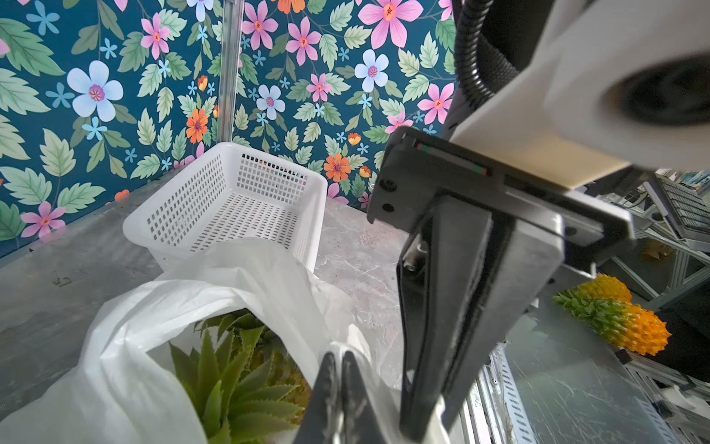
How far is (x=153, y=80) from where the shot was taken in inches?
19.41

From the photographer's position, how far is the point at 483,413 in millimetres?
421

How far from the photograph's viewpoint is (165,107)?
545 mm

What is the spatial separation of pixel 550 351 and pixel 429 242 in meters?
0.734

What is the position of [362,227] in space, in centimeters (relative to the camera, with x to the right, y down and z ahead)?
(5.6, 1.3, 73.9)

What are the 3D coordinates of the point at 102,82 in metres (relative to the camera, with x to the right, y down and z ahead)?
(-0.397, -0.218, 0.408)

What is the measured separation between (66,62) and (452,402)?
57.9cm

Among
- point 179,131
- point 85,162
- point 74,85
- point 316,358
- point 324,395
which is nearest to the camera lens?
point 324,395

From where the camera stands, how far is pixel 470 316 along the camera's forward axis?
3.32 inches

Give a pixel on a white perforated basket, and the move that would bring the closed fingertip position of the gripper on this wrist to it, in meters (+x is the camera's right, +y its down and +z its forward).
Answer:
[230, 199], offset (-0.279, -0.104, 0.518)

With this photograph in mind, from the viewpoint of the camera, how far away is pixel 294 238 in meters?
0.573

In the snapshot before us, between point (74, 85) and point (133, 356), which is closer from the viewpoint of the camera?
point (133, 356)

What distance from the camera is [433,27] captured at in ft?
1.893

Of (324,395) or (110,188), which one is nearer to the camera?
(324,395)

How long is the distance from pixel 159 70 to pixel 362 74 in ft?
1.490

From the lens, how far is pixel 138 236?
0.340 meters

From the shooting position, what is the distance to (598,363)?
61.6 cm

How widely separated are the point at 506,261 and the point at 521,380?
587 millimetres
